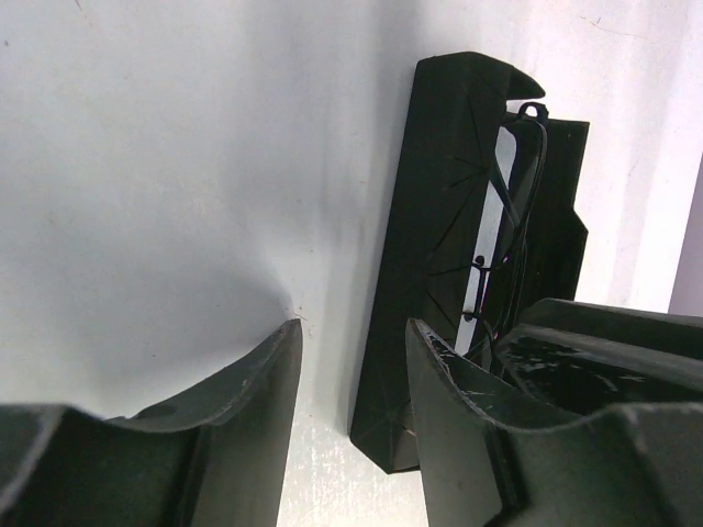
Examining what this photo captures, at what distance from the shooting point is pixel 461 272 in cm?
16.3

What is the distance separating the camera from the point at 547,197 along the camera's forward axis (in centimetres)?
21.3

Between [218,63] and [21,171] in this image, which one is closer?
[21,171]

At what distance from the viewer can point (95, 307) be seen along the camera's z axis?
0.108 m

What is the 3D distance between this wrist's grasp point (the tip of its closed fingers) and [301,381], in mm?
33

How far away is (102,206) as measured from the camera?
10.5 cm

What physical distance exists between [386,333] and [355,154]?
7.0cm

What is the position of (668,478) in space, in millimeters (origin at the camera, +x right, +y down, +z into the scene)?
(23, 15, 31)

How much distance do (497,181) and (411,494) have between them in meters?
0.169

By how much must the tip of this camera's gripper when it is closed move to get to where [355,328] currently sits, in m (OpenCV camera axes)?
(0.002, 0.007, 0.024)

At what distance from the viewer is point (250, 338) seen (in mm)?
142

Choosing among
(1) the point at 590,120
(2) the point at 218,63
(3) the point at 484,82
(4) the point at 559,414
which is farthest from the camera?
(1) the point at 590,120

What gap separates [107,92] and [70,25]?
14 mm

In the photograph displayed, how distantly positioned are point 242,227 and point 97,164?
1.65 inches

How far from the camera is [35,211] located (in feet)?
0.315

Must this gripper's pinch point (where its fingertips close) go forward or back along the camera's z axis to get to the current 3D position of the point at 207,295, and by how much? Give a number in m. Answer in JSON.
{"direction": "back", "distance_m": 0.021}

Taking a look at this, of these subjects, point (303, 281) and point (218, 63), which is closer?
point (218, 63)

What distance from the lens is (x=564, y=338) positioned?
0.126m

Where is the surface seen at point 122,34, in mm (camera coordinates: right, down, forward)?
(-55, -55, 100)

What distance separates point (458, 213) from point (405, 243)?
0.074 feet

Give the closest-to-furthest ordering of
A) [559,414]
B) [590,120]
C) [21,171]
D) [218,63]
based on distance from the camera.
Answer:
1. [559,414]
2. [21,171]
3. [218,63]
4. [590,120]

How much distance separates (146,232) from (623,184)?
1.210 ft

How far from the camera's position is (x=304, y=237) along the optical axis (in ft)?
0.485

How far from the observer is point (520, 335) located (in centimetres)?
13.1

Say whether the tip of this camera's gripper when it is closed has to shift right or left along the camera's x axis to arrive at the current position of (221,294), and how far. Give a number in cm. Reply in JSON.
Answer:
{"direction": "left", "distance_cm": 3.9}

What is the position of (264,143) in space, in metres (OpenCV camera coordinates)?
(-0.028, -0.038, 0.130)

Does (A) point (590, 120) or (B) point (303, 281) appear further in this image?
(A) point (590, 120)
